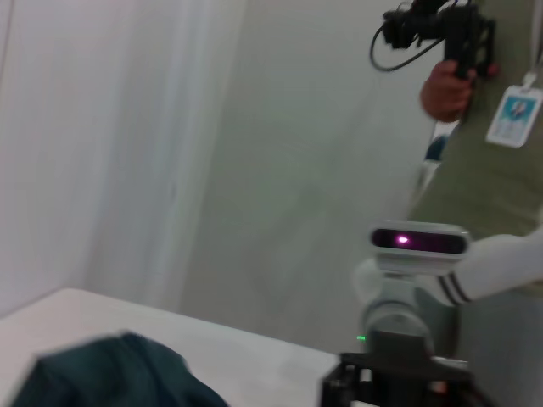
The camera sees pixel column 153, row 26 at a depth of 910 mm.
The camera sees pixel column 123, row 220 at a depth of 1021 mm.
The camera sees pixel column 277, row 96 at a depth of 1493 mm.
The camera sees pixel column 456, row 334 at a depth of 871 mm.
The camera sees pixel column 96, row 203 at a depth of 888 mm.
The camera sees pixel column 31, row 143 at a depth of 660 mm.
